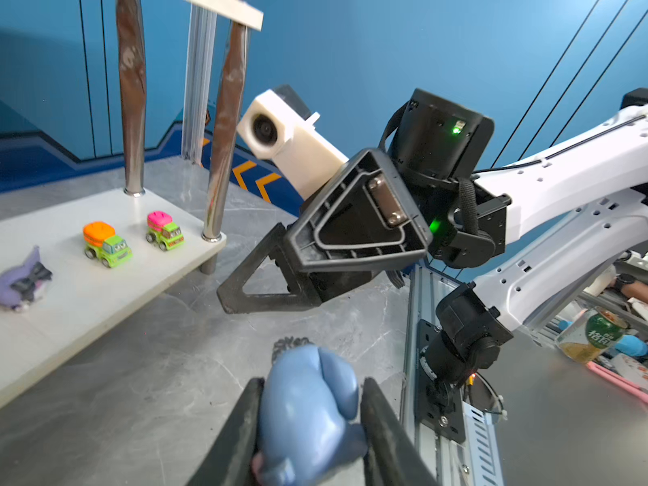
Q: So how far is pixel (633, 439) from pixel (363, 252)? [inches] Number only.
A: 28.9
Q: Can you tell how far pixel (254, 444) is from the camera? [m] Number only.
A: 0.073
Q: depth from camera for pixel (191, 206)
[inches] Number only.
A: 23.3
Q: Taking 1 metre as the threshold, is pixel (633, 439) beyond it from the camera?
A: no
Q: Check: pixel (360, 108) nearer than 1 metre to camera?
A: yes
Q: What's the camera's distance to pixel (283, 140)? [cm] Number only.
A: 18.5
